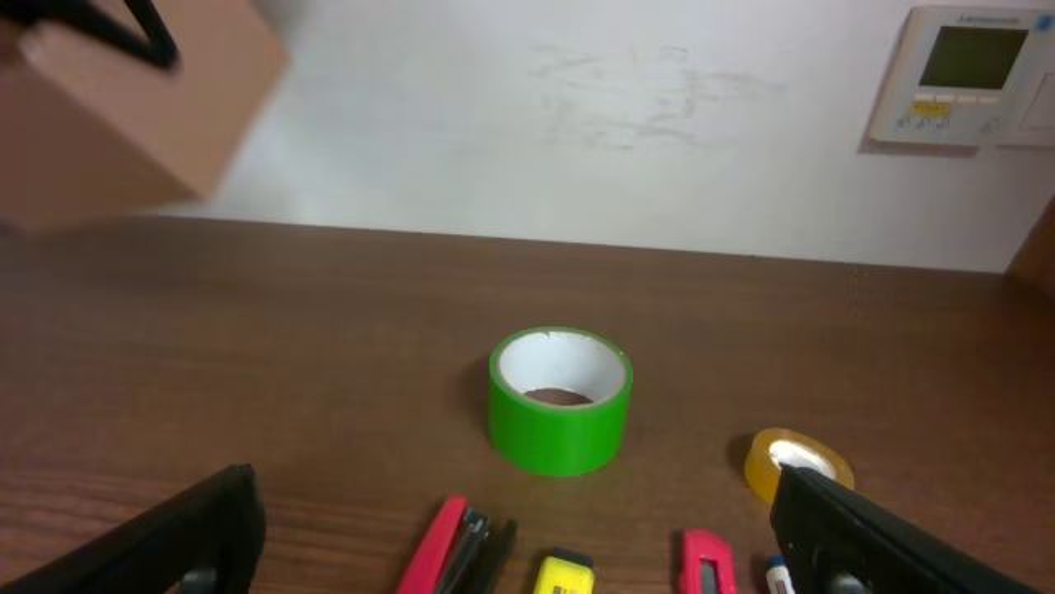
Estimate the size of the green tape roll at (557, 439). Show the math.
Real size ≈ 9.9 cm
Opposite edges: (561, 327), (561, 476)
Size in the image = 476 − 327 = 149 px
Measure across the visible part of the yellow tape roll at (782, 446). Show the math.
Real size ≈ 5.6 cm
Opposite edges: (744, 471), (836, 454)
Size in the image = √((836 − 744)² + (471 − 454)²) = 94 px
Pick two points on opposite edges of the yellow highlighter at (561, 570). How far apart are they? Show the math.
Real size ≈ 2.4 cm
Opposite edges: (541, 570), (592, 570)
Size in the image = 592 − 541 = 51 px
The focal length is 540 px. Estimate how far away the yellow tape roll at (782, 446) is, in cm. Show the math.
Distance from the camera = focal length × real size / size in the image = 540 × 5.6 / 94 = 32.2 cm
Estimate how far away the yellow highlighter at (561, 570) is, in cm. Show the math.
Distance from the camera = focal length × real size / size in the image = 540 × 2.4 / 51 = 25.4 cm
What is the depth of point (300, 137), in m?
0.592
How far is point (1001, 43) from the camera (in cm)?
49.8
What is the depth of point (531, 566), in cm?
26.6
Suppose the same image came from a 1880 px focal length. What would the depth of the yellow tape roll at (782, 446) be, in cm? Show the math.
Distance from the camera = focal length × real size / size in the image = 1880 × 5.6 / 94 = 112.0 cm
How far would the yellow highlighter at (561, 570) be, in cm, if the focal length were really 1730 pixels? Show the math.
Distance from the camera = focal length × real size / size in the image = 1730 × 2.4 / 51 = 81.4 cm
